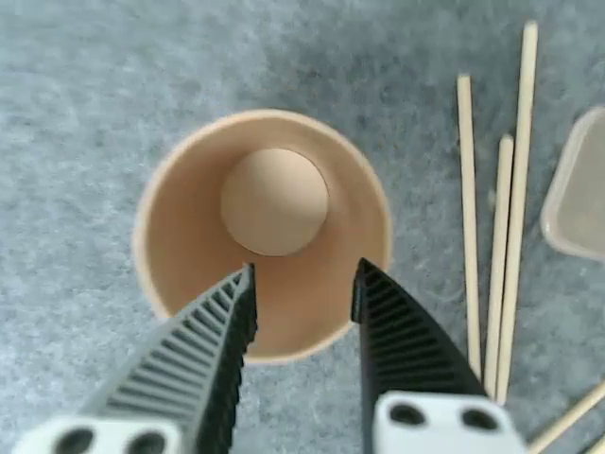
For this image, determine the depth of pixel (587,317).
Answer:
8.7 in.
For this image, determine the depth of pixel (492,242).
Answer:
8.4 in.
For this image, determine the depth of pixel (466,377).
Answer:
3.4 in.
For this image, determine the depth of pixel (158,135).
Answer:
8.0 in.
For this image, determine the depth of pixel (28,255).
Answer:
8.3 in.
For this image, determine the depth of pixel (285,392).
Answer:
8.9 in.
